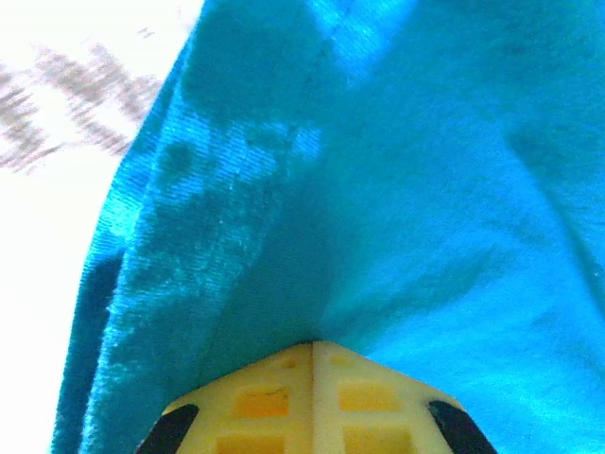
measured distance the spot at pixel [344, 70] to the spot at pixel [96, 163] (centimeters) = 4.7
lens-to-spot at pixel [305, 194] distance (centimeters) = 7.3
Euclidean the spot at pixel [305, 194]–the spot at pixel [592, 269] (centimeters) = 8.5
the spot at pixel [589, 69] depth (from camera) (centimeters) = 7.6
the spot at pixel [344, 70] or the spot at pixel [592, 269] farther away = spot at pixel [592, 269]
the spot at pixel [586, 398] distance from lens (centimeters) = 11.8
the spot at pixel [277, 128]–the spot at pixel [586, 398] distance (centimeters) = 13.1
